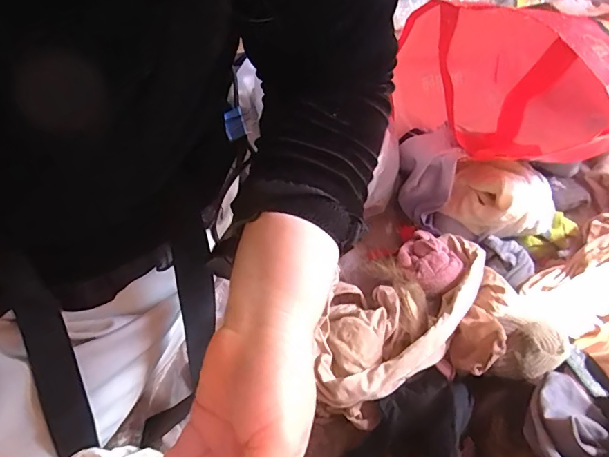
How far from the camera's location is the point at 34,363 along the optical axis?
1.121 feet

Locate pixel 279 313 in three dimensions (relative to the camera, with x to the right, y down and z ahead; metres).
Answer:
(-0.014, 0.047, 0.242)

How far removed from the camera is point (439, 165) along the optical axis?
0.462 metres

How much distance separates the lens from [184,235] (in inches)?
14.34

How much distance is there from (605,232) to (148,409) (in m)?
0.515

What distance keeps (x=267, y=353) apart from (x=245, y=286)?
0.046 metres

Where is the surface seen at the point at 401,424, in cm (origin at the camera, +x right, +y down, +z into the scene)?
(7.8, 15.8, 35.7)

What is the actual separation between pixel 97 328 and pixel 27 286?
6.4cm

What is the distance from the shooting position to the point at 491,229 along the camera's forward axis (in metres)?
0.502

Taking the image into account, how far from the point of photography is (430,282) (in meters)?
0.432

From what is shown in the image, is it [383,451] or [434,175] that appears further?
[434,175]

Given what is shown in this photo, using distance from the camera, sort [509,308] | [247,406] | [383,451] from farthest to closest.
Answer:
[509,308], [383,451], [247,406]

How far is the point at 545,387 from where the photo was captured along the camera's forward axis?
33.1 cm

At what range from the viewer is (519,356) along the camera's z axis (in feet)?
1.137

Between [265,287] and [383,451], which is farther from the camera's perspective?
[383,451]

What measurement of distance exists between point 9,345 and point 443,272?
0.384m

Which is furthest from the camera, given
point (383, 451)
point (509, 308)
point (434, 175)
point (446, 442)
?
point (434, 175)

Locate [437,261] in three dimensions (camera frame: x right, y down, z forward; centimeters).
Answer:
(13.4, 3.3, 44.0)

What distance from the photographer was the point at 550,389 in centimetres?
33.1

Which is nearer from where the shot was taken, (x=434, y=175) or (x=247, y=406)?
(x=247, y=406)

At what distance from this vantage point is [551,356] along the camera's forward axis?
13.72 inches

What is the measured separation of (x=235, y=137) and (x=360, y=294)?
0.662ft

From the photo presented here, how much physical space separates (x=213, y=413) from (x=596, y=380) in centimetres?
30.6
